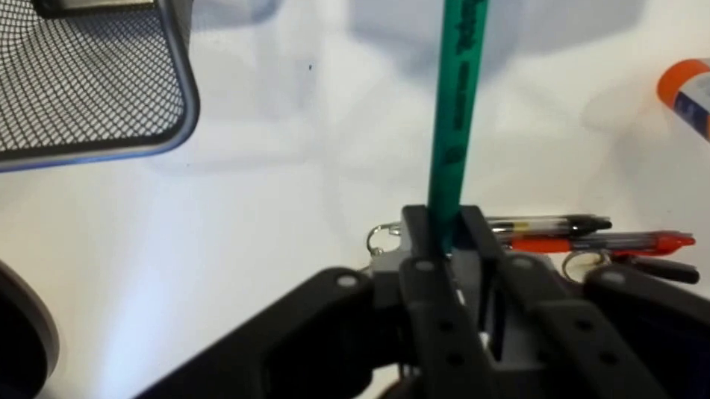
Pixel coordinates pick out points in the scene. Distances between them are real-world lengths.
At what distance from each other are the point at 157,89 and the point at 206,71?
0.305 feet

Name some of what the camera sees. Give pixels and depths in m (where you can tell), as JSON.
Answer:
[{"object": "bench", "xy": [263, 233], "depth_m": 0.328}, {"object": "green pen", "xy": [461, 61]}, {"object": "mesh pen holder", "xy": [84, 83]}]

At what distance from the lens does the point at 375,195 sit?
318 mm

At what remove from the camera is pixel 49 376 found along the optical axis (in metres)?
0.388

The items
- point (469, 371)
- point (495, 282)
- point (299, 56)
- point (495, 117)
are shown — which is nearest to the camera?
point (469, 371)

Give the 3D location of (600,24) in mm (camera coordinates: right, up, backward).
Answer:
(120, 86, -269)

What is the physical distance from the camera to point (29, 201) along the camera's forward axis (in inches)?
11.94

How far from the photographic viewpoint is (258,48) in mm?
263

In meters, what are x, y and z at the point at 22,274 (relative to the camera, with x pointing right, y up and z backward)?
(-0.203, -0.046, -0.331)

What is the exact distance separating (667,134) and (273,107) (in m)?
0.219

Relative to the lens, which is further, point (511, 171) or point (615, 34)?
point (511, 171)

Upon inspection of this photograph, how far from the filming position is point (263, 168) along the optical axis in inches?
11.89

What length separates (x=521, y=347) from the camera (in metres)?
0.112

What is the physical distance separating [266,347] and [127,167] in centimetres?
22.9

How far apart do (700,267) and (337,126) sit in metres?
0.269

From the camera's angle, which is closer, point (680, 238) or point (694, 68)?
point (694, 68)

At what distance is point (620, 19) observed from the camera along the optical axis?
269 millimetres

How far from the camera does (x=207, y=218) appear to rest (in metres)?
0.319
